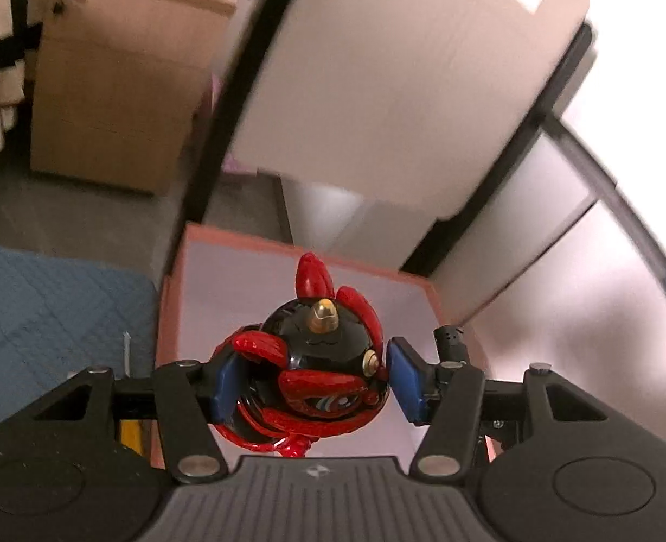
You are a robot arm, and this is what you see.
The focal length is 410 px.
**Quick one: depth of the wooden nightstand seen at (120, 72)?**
approx. 72.9cm

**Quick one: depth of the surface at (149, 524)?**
approx. 4.5cm

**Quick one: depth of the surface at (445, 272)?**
approx. 54.9cm

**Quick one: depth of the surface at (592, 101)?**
approx. 38.8cm

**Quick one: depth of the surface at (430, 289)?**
approx. 50.6cm

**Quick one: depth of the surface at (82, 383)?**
approx. 8.1cm

